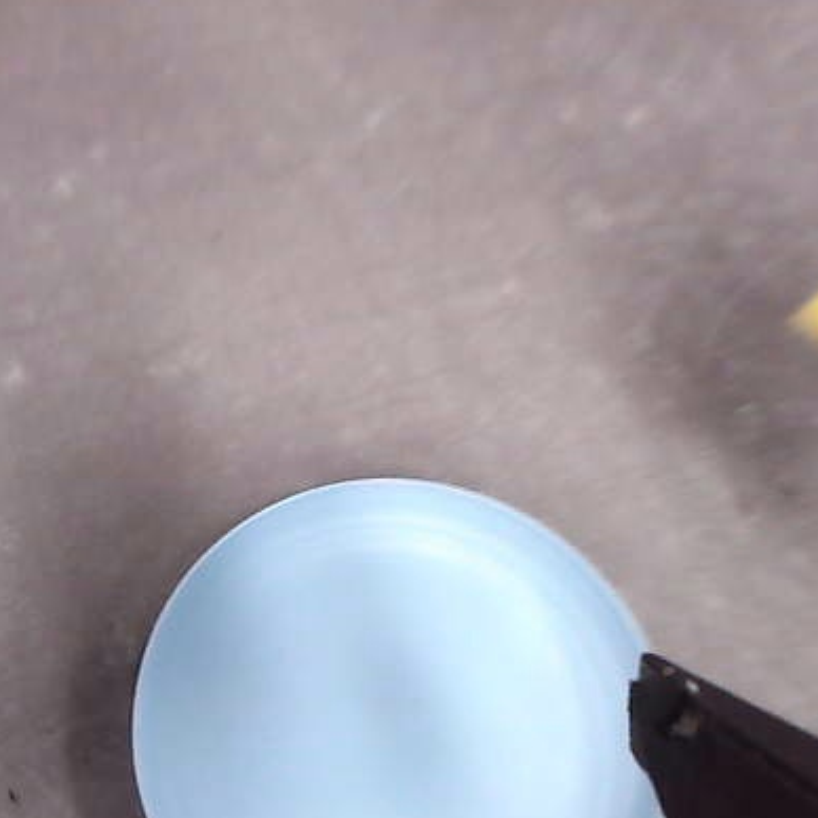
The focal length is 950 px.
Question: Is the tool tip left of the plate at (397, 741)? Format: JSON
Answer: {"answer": true}

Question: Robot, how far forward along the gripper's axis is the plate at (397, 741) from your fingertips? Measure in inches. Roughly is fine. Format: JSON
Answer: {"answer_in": 8}

